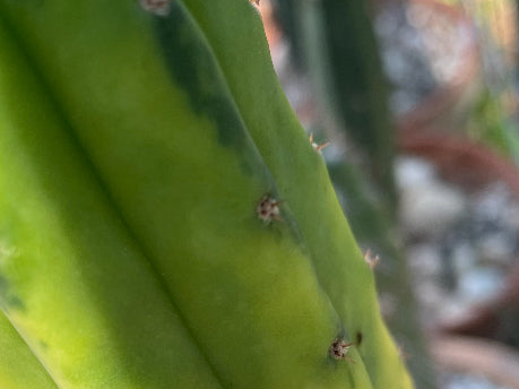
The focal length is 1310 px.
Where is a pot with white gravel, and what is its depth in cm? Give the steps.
Location: (468, 235)
Endpoints: (437, 134), (499, 334)
Size in the image = √((499 − 437)² + (334 − 134)²) = 209 px
Actual size ≈ 16.4 cm
Distance from the camera = focal length × actual size / size in the image = 1310 × 16.4 / 209 = 102.8 cm
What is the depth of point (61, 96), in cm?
43.9
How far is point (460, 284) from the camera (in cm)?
100.1
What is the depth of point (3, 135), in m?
0.433
